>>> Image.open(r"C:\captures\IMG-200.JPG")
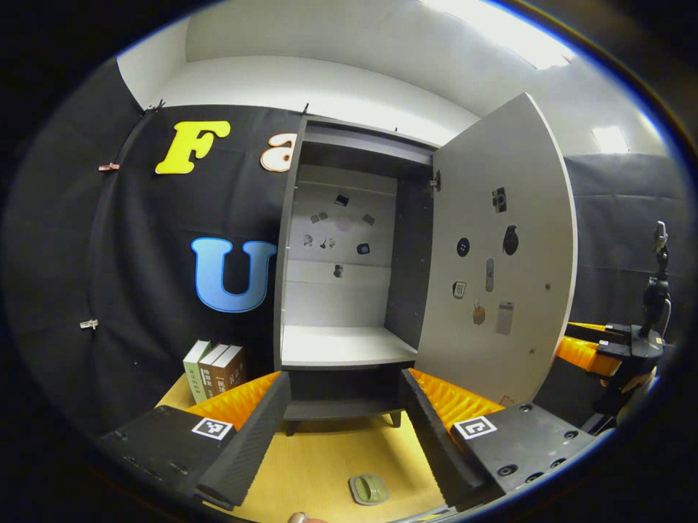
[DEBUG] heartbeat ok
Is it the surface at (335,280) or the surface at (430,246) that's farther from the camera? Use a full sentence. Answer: In this photo, of the surface at (335,280) and the surface at (430,246), the more distant one is the surface at (335,280).
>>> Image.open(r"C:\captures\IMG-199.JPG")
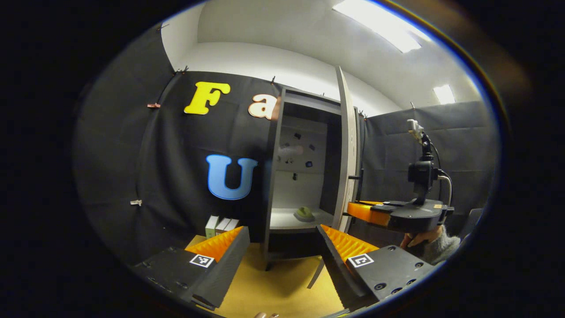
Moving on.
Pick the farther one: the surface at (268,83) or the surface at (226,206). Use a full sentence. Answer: Comparing how far the surface at (268,83) and the surface at (226,206) are from the camera, the farther is the surface at (268,83).
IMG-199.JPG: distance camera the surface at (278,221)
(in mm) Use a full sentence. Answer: Looking through the camera, the surface at (278,221) is about 534 millimeters away.
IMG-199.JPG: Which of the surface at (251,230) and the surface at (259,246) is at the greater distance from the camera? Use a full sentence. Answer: Of the surface at (251,230) and the surface at (259,246), the more remote from the camera is the surface at (251,230).
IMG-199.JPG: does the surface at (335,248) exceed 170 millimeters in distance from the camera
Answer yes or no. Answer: no
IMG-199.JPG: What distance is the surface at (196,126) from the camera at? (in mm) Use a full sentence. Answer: Looking through the camera, the surface at (196,126) is about 768 millimeters away.
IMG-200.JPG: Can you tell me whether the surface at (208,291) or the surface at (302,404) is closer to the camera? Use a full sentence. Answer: Weighing the surface at (208,291) against the surface at (302,404) for camera distance, the nearer is the surface at (302,404).
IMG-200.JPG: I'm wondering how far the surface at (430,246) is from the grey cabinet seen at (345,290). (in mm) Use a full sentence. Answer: The distance of the grey cabinet seen at (345,290) from the surface at (430,246) is about 339 millimeters.
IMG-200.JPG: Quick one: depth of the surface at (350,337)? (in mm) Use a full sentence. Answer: The distance between the lens and the surface at (350,337) is 652 millimeters.
